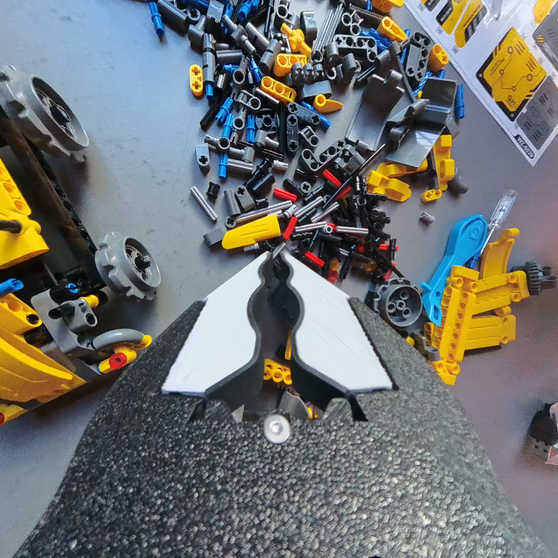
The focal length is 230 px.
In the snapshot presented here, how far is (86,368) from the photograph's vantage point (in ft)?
0.392

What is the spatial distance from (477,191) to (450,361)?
14.0 cm

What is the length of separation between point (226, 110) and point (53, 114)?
0.086m

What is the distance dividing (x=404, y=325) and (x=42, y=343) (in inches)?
8.29

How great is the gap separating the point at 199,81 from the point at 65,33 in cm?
7.3

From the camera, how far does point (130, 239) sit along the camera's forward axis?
0.125 metres

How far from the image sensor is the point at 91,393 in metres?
0.145

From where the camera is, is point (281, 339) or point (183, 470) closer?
point (183, 470)

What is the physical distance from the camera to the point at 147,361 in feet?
0.232

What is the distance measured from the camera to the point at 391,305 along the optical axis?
0.571 ft

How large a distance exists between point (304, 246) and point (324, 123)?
0.084 m

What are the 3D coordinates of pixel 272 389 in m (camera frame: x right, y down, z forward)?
(-0.004, 0.079, 0.168)

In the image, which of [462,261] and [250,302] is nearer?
[250,302]

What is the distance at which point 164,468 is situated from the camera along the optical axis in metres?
0.045

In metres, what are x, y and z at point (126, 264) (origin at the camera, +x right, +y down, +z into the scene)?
(-0.073, -0.007, 0.112)

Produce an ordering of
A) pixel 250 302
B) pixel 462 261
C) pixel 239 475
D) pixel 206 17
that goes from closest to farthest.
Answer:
pixel 239 475
pixel 250 302
pixel 206 17
pixel 462 261

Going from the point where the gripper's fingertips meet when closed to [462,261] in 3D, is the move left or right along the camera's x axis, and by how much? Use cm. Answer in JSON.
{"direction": "right", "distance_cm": 14.4}

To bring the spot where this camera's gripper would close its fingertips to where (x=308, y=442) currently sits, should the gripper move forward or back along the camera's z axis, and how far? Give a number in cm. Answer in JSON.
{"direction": "back", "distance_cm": 10.3}

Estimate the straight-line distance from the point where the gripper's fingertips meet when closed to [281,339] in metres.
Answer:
0.060

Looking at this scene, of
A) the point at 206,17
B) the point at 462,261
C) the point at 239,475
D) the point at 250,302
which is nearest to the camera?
the point at 239,475

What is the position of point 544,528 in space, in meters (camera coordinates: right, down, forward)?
(0.269, 0.253, 0.237)

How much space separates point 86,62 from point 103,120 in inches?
1.23

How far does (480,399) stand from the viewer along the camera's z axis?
0.683ft

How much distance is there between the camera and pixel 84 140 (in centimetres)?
12.6

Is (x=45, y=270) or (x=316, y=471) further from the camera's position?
(x=45, y=270)

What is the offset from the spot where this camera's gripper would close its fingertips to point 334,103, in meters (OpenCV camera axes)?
(0.038, -0.104, 0.005)

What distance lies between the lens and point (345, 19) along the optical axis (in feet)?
0.514
